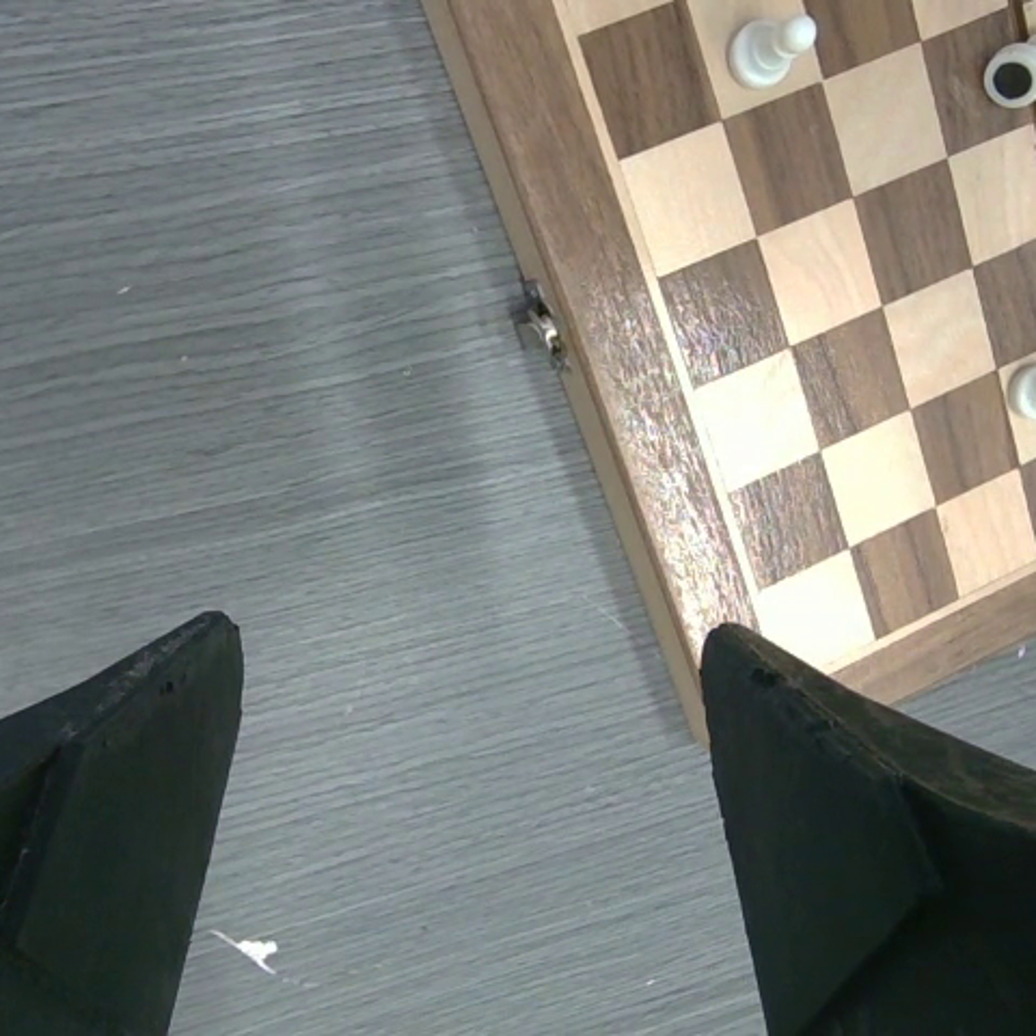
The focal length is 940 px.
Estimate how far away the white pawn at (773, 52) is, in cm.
22.9
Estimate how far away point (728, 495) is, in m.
0.256
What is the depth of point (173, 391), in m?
0.243
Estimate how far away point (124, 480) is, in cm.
24.4
